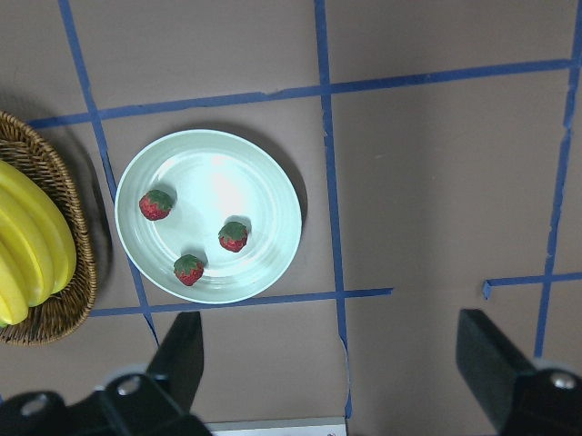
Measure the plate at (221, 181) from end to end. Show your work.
Actual size ~ 19.5 cm
Edges: (115, 216), (300, 216)
Size in the image = 300 - 115 = 185 px
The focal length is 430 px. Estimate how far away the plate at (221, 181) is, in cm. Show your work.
Depth = focal length * actual size / size in the image = 430 * 19.5 / 185 = 45.3 cm
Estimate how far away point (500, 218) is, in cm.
46.0
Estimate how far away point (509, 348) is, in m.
0.115
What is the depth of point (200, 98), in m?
0.426
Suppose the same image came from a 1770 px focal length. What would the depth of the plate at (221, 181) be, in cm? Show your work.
Depth = focal length * actual size / size in the image = 1770 * 19.5 / 185 = 186.6 cm
